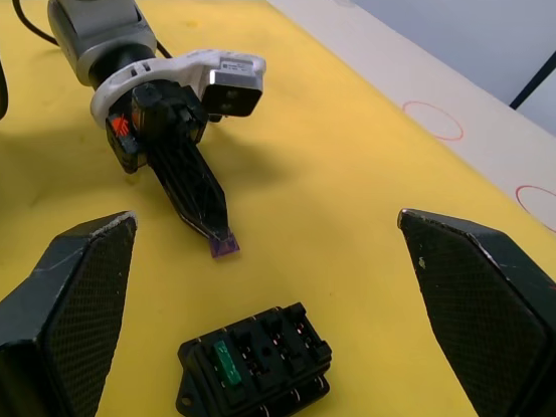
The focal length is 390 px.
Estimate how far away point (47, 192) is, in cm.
24.7
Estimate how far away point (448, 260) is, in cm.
8.2
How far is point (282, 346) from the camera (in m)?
0.190
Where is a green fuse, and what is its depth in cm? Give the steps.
Pixel: (232, 379)
Endpoints: (216, 343), (235, 384)
Apparent span = sqrt((235 - 216)^2 + (384 - 343)^2) = 45 px
Real span: about 1.9 cm
Depth = focal length * real span / apparent span = 390 * 1.9 / 45 = 16.5 cm
